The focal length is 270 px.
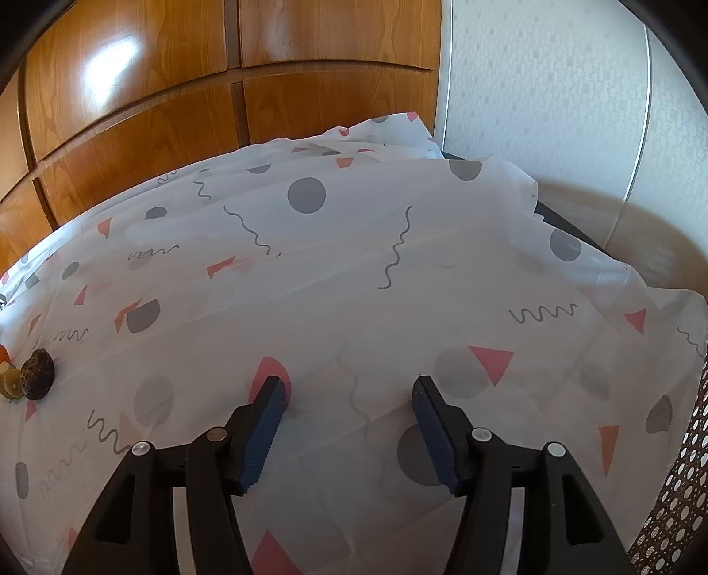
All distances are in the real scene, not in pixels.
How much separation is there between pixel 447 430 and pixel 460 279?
0.396 ft

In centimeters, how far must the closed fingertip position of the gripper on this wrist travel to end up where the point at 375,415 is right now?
2.3

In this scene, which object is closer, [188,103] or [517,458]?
[517,458]

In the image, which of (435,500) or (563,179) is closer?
(435,500)

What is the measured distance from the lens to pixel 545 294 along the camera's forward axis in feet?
0.534

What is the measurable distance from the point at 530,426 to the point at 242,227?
24.6 cm

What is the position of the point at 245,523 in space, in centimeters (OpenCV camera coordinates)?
(-4.0, 8.5, 7.7)

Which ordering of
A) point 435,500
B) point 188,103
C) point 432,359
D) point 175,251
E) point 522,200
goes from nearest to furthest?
point 435,500 → point 432,359 → point 522,200 → point 175,251 → point 188,103

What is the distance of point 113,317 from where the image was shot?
15.3cm

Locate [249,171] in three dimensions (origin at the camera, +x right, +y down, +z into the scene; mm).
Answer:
(-110, -154, 266)

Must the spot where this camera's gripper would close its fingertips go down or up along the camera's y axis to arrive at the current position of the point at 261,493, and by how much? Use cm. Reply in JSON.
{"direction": "down", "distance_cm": 3.8}

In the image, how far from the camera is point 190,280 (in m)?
0.179

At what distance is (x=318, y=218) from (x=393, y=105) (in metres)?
0.380

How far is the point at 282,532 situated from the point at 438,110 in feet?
2.137

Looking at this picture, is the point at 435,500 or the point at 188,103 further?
the point at 188,103

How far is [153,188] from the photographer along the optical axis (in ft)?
0.995

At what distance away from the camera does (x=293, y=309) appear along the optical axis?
156mm

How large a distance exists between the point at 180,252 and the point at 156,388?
0.136 m

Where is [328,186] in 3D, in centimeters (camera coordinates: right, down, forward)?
(-1.5, -9.6, 20.0)

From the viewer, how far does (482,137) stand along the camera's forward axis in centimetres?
38.4

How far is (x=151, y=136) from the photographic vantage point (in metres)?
0.269

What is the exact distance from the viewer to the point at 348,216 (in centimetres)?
20.6

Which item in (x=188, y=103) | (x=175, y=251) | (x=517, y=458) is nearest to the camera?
(x=517, y=458)

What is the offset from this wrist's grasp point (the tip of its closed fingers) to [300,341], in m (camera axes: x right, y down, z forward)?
(-0.026, -0.019, 0.011)

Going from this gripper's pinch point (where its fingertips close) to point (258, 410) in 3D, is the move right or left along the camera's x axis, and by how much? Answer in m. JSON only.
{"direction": "left", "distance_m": 0.033}

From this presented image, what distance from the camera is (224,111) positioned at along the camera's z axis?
30.2 cm

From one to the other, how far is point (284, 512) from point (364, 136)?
0.428m
